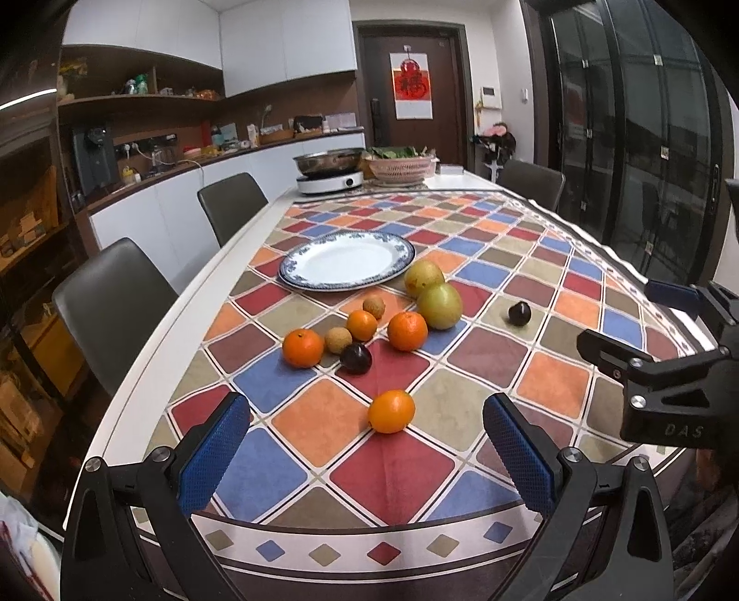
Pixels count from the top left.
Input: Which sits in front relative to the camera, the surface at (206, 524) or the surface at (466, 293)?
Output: The surface at (206, 524).
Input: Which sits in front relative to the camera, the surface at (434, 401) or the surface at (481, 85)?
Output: The surface at (434, 401).
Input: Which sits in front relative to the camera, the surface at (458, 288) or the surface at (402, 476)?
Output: The surface at (402, 476).
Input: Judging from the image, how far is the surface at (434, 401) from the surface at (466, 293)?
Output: About 17.8cm.
